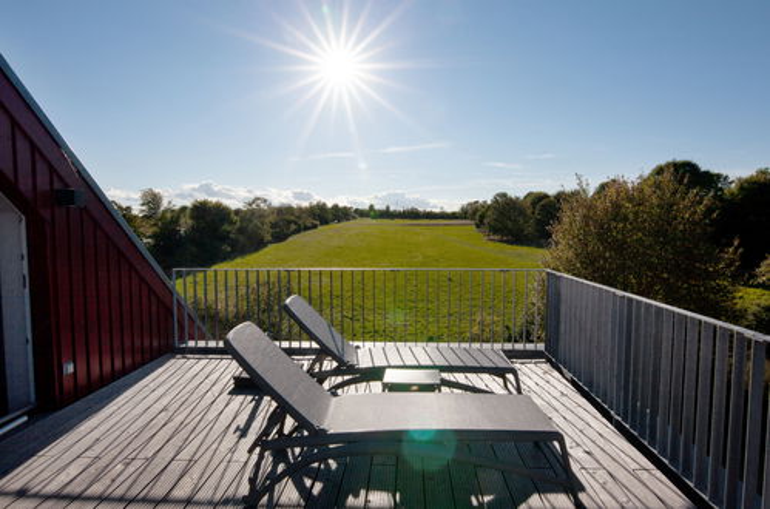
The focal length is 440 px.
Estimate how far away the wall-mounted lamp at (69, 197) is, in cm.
397.1
